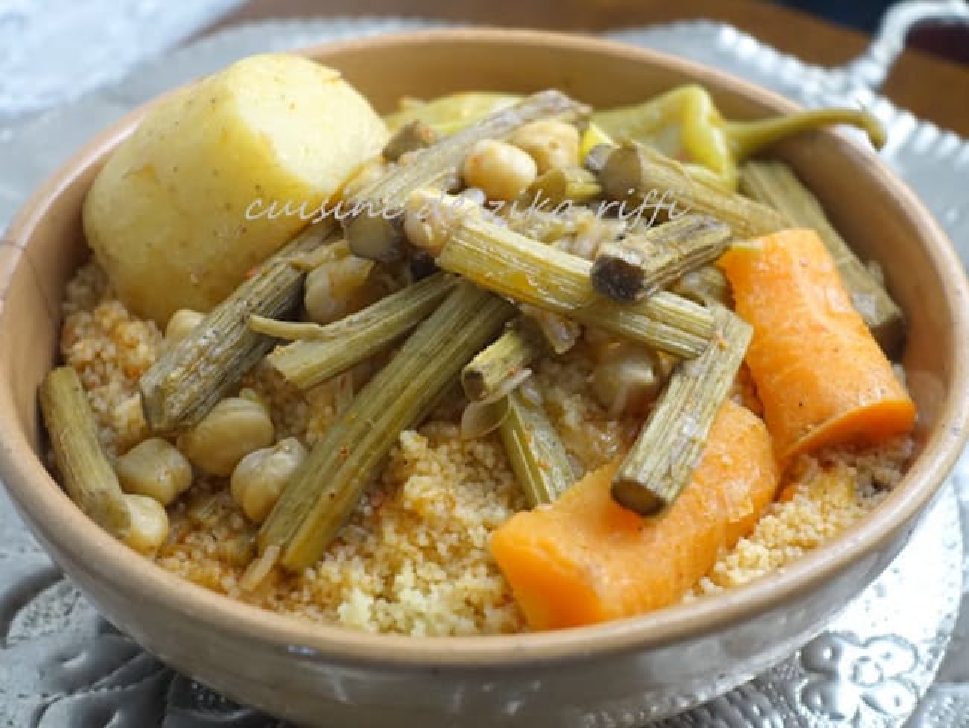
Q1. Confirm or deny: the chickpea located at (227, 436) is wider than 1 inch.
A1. No

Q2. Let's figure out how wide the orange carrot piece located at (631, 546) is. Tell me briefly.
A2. The orange carrot piece located at (631, 546): about 1.1 inches.

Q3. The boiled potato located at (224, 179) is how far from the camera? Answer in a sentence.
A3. I'd estimate 14.6 inches.

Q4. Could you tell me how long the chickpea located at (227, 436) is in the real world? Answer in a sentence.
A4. I make the chickpea located at (227, 436) about 0.7 inches.

